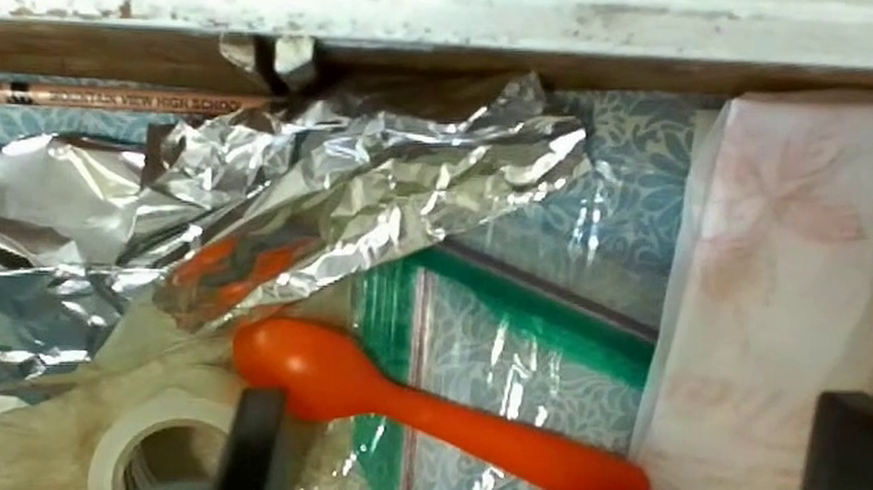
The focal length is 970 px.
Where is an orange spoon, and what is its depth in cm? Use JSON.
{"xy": [293, 356], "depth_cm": 33.7}
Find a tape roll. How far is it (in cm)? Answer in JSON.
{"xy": [164, 455], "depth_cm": 34.9}
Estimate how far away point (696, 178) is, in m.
0.318
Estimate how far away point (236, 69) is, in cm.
29.3
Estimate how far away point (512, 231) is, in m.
0.342
